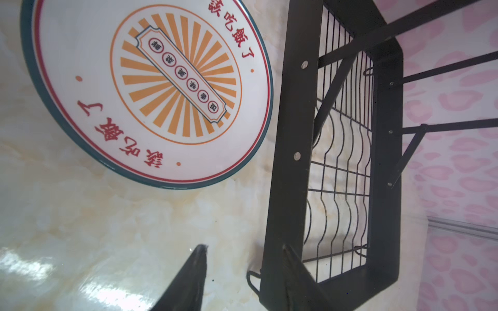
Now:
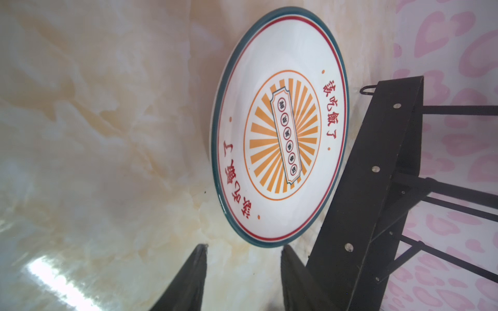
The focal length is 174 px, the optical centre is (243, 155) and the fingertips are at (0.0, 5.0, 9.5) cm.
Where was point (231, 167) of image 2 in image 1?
[109, 125]
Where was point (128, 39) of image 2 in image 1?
out of view
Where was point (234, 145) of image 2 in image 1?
[105, 103]
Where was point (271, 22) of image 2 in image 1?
out of view
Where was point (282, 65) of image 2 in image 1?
[133, 5]
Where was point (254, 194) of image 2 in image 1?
[164, 144]
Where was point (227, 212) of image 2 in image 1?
[116, 168]
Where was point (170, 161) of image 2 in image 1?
[38, 142]
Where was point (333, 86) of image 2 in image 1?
[219, 2]
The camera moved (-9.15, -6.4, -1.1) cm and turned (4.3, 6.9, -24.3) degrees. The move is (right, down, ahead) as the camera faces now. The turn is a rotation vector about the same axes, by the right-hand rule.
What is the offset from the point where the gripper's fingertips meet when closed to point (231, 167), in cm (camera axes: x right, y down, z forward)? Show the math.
Same point in image 1: (109, 125)
Lens distortion: small
Without the rotation = (109, 125) rotated by (-4.3, -6.9, 24.3) degrees = (101, 75)
Disparity in x = 101 - 231 = -130 px
Pixels from centre = 101 - 243 = -142 px
Depth = (focal length · move right - pixels from centre · move ahead) / disparity = (174 · (-9.15) - (-142) · (-1.1)) / (-130) = (-1592.1 - 156.2) / (-130) = -1748.3 / (-130) = 13.4 cm
Right of the camera = (x - centre x) · depth / focal length = (231 - 243) · 13.4 / 174 = -0.9 cm
Down from the camera = (y - centre y) · depth / focal length = (167 - 155) · 13.4 / 174 = 0.9 cm
From the fingertips = (right, down, depth) - fingertips = (-0.9, 0.9, 13.4) - (0.0, 5.0, 9.5) = (-0.9, -4.1, 3.9) cm
Would closing now pinch that exact spot? no
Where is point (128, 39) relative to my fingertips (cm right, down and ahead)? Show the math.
Same point in image 1: out of view, so can't triangulate
Depth ≈ 9.2 cm
Right of the camera ≈ -6.0 cm
Down from the camera ≈ -5.7 cm
From the fingertips = (right, down, depth) - fingertips = (-6.0, -5.7, 9.2) - (0.0, 5.0, 9.5) = (-6.0, -10.7, -0.3) cm
Would closing now pinch that exact spot? no
